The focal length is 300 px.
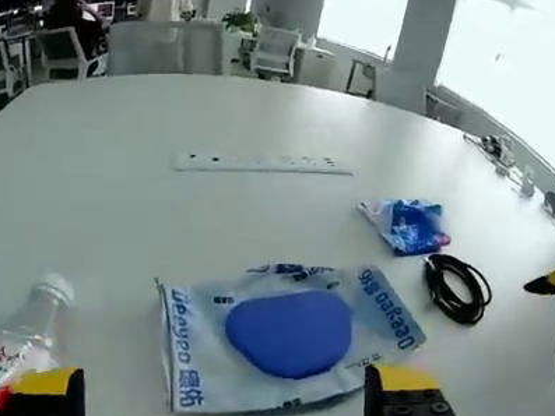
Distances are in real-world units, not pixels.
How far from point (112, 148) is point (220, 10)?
18.343 ft

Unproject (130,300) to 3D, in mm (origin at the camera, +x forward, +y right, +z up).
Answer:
(210, -118, -75)

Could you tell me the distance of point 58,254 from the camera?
222 millimetres

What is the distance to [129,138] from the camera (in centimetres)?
42.8

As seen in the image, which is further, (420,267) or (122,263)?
(420,267)

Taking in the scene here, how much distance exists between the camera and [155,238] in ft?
0.898

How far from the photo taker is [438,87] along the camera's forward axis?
2.329 meters

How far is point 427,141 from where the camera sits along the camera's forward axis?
87.3 centimetres

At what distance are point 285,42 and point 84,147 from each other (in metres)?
3.128

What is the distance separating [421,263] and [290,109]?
50.5 centimetres

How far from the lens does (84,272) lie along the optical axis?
8.55 inches

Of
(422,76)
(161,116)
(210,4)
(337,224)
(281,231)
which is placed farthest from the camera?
(210,4)

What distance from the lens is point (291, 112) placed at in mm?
695

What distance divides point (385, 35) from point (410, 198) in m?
3.273

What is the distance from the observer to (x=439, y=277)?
1.006 ft

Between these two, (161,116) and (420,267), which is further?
(161,116)

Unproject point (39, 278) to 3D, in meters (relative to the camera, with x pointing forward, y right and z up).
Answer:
(0.195, -0.210, -0.059)

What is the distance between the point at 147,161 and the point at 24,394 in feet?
1.210

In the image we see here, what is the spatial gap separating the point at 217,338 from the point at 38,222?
23.7 cm

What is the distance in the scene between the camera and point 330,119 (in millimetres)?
726

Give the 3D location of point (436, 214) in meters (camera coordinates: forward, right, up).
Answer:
(0.408, 0.247, -0.003)

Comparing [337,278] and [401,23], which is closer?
[337,278]

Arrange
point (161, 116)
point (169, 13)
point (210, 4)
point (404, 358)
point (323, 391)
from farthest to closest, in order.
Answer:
1. point (210, 4)
2. point (169, 13)
3. point (161, 116)
4. point (404, 358)
5. point (323, 391)
